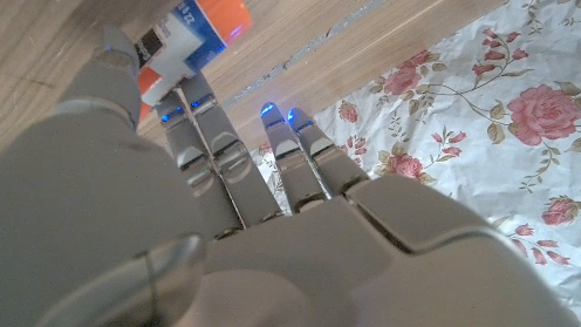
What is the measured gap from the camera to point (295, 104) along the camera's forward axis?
0.447m

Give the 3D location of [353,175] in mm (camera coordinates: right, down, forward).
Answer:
(24, 4, 107)

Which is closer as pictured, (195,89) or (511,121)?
(195,89)

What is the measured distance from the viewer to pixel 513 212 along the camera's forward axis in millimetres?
431

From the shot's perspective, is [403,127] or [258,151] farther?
[258,151]

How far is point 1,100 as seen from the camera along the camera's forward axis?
0.164m

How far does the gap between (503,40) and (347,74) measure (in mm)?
268

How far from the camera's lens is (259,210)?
10.1cm

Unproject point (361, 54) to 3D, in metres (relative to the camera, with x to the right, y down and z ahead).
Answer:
(0.099, -0.145, 0.385)

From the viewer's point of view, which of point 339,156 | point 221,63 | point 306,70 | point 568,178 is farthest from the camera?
point 568,178

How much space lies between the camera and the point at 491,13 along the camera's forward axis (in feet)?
1.578

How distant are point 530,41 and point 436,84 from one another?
0.464ft

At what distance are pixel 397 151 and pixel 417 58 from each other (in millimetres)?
164

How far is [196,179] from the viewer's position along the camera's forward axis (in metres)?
0.112

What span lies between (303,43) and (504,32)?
39.3cm

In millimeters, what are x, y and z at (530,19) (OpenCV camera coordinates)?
(384, -216, 463)

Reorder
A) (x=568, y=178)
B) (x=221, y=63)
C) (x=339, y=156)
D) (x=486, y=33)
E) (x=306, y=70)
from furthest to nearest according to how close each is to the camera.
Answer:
(x=486, y=33) > (x=568, y=178) > (x=306, y=70) > (x=221, y=63) > (x=339, y=156)

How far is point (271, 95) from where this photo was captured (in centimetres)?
37.1

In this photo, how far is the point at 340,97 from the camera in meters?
0.532

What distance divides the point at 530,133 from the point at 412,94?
0.541 feet

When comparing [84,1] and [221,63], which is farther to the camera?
[221,63]

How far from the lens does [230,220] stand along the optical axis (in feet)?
0.330

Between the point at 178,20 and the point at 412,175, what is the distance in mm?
460
